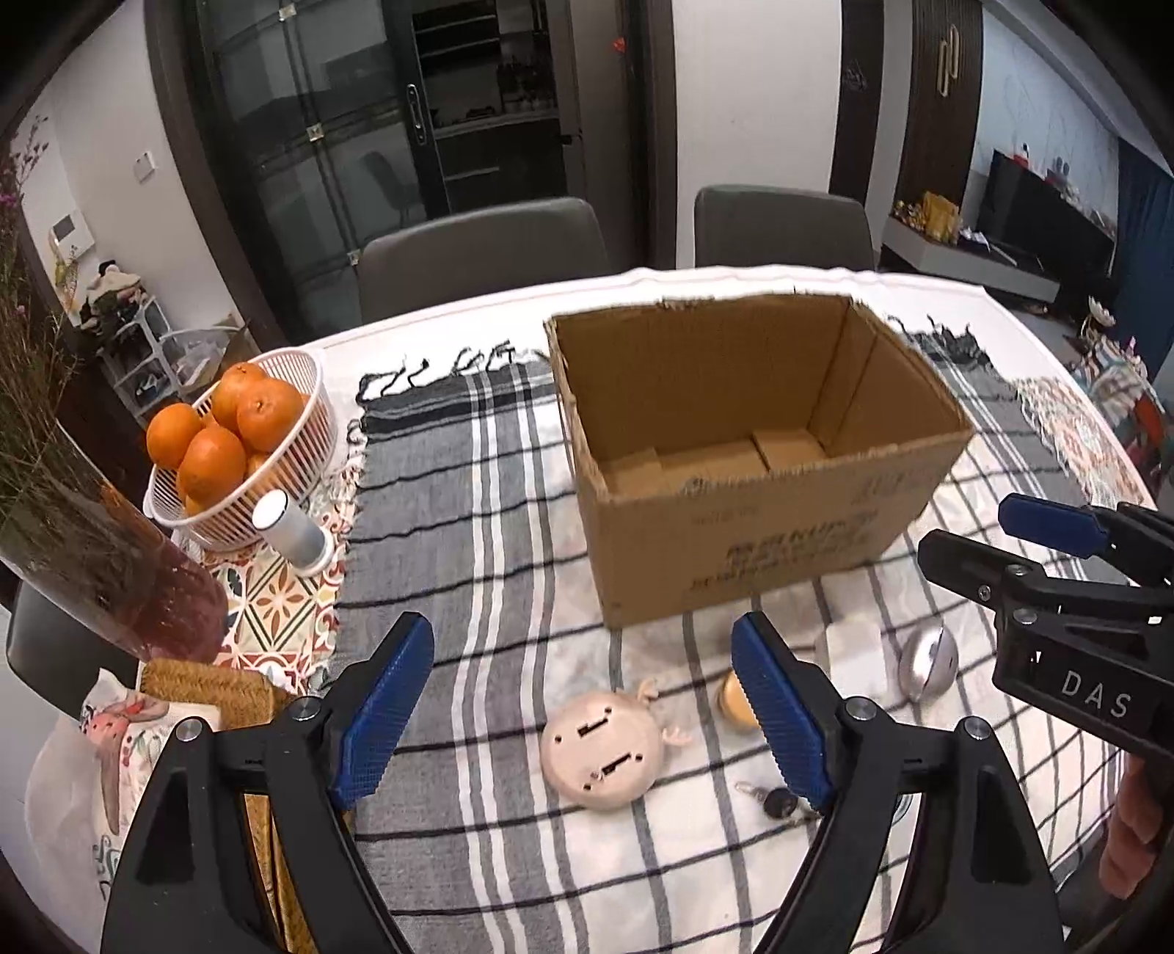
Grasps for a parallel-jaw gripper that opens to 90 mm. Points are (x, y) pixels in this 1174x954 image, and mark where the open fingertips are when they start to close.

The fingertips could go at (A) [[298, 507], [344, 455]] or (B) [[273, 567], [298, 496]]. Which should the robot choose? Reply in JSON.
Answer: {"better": "B", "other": "finger_hits_object"}

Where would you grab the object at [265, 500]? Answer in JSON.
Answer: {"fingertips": [[266, 558], [313, 503]]}

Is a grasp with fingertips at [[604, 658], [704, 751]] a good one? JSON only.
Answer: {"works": false, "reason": "slips"}

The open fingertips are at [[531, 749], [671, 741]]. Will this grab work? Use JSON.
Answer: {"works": true}

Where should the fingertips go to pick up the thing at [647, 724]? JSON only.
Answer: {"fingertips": [[535, 777], [666, 711]]}

